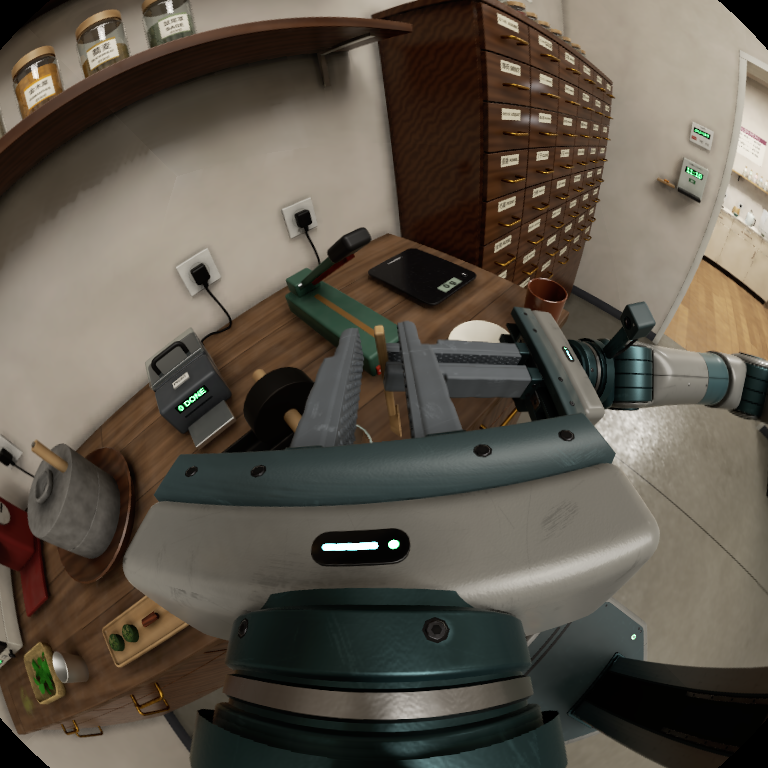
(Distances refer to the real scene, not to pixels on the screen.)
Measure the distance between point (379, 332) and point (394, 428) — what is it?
118mm

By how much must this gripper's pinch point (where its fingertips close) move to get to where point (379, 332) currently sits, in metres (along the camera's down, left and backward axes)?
(-0.006, 0.000, -0.001)

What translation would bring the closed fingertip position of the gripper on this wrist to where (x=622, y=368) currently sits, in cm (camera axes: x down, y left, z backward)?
(1.3, -24.5, -4.0)

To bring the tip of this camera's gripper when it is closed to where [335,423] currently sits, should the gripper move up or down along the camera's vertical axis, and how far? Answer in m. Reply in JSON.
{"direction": "down", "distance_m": 0.043}

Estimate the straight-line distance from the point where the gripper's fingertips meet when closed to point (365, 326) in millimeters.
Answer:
341

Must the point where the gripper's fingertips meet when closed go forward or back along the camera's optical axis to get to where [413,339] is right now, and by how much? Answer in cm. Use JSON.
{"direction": "back", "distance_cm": 3.8}

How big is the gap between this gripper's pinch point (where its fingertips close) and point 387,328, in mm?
329

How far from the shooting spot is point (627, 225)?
4.209 feet

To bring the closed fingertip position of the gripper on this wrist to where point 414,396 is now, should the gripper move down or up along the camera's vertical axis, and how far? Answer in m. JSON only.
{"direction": "down", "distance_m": 0.034}

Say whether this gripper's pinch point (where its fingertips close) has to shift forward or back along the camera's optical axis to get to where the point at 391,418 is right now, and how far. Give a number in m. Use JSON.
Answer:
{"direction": "forward", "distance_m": 0.086}

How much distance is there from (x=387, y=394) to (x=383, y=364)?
38 millimetres

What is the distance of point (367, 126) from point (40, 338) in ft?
3.060

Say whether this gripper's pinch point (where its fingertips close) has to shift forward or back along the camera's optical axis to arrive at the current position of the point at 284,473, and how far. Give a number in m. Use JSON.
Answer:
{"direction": "back", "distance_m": 0.133}

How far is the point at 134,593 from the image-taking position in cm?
30.4

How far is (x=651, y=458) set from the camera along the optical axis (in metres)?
1.110

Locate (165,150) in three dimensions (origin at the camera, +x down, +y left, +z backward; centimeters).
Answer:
(-45.0, 42.1, -36.0)

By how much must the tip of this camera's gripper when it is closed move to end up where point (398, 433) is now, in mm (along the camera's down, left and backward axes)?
(77, -17, -91)

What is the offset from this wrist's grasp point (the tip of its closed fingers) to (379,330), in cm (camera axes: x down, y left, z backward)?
(-0.8, 0.0, -0.2)

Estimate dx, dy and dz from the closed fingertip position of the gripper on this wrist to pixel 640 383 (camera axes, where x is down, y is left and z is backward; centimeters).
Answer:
(2.8, -26.4, -3.0)

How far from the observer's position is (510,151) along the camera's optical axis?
570 millimetres
